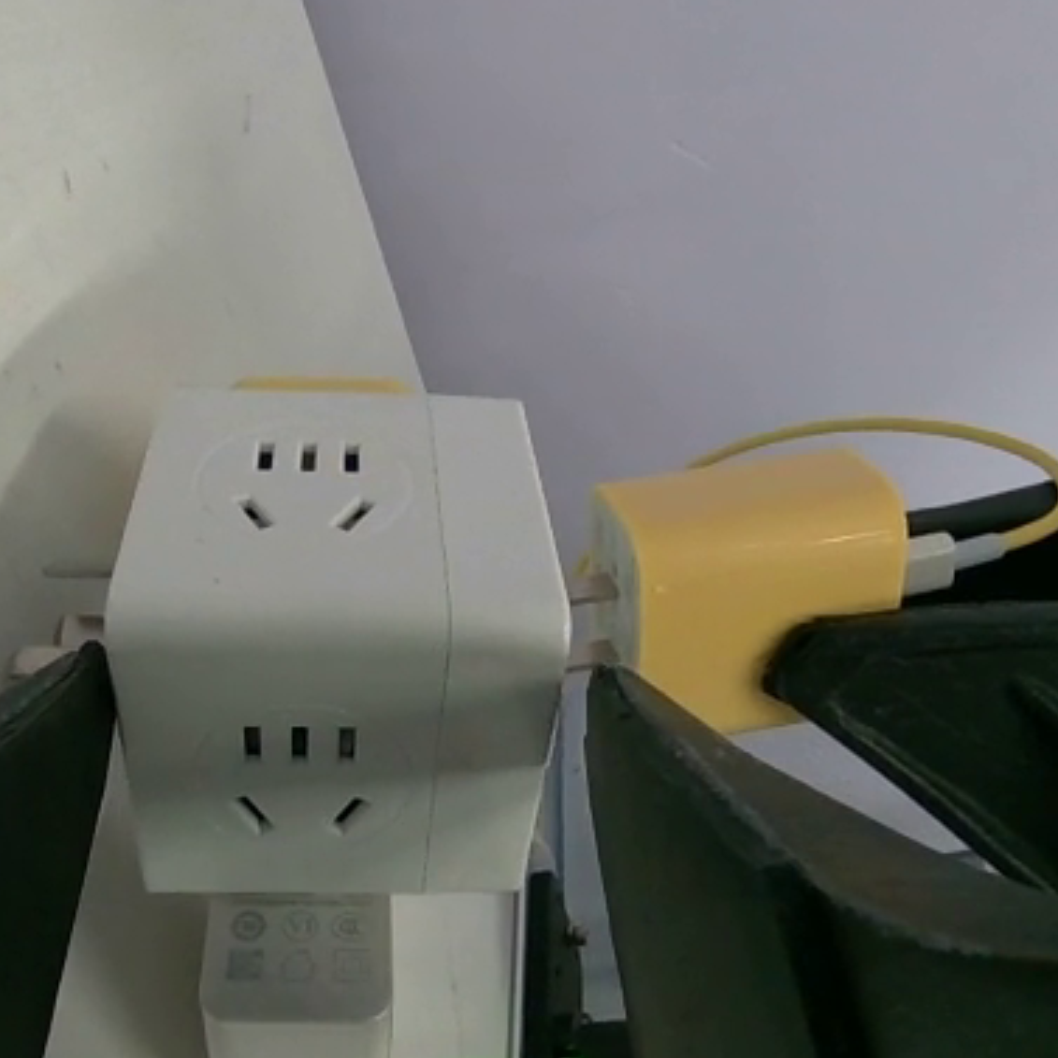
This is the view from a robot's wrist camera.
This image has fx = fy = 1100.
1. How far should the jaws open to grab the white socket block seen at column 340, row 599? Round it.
6 cm
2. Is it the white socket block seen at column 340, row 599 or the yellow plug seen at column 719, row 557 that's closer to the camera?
the white socket block
